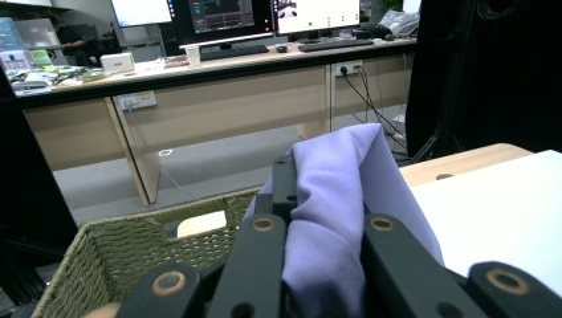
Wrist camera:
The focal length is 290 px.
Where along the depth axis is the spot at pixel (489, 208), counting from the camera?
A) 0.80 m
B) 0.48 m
B
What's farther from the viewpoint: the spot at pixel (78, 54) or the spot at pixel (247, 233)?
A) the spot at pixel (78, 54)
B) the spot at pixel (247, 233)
A
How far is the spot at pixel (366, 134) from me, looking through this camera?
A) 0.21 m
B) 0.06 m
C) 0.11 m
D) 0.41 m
C
